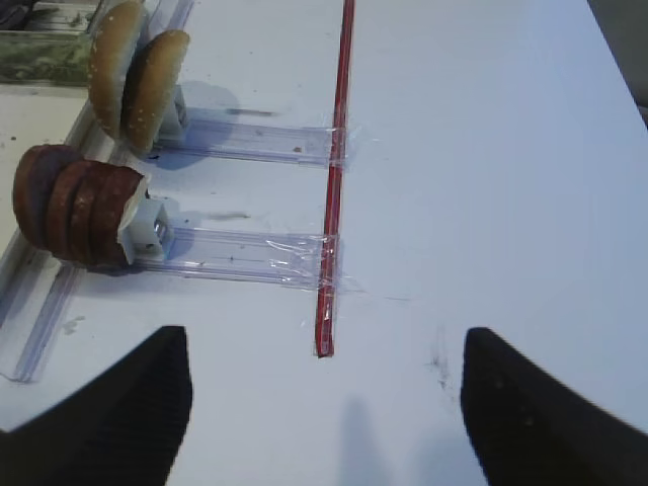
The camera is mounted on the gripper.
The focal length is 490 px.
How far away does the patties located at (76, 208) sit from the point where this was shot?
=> approximately 11.1 inches
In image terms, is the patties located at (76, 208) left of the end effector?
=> yes
